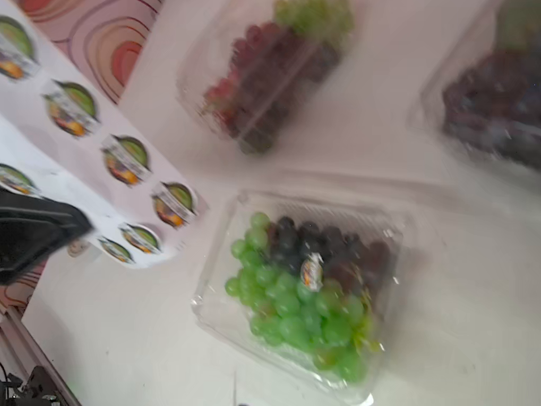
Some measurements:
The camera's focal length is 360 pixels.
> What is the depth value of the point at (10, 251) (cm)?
18.8 centimeters.
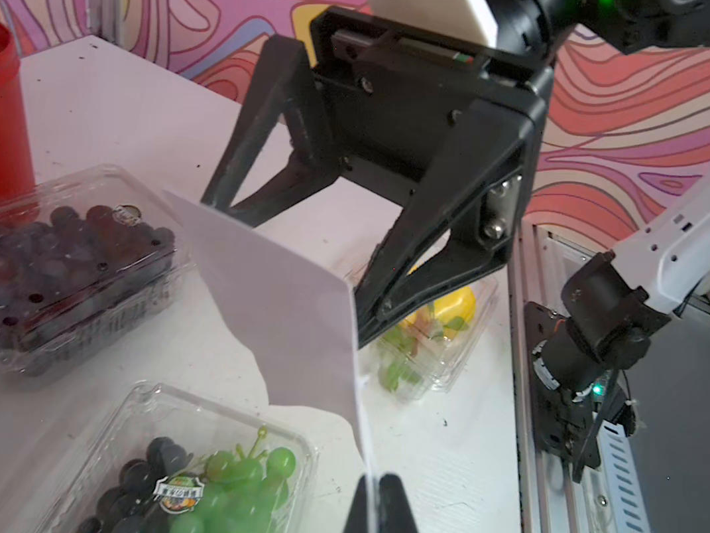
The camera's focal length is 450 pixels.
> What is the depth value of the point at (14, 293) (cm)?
30.2 centimeters.
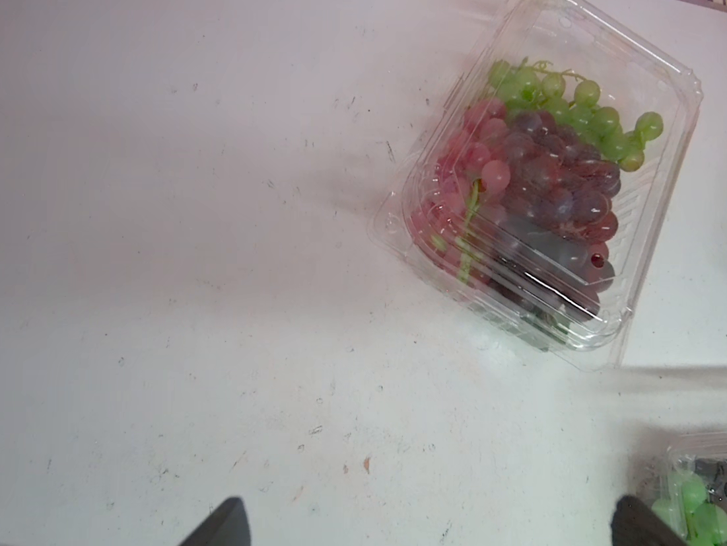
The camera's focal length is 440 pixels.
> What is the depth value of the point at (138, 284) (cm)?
28.3 centimeters.
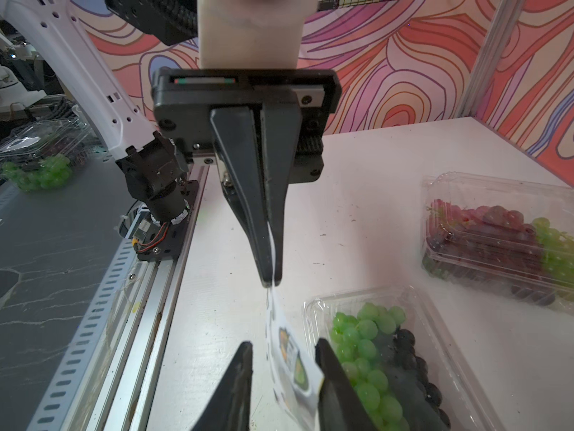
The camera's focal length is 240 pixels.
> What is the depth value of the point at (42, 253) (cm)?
43.5 centimeters.
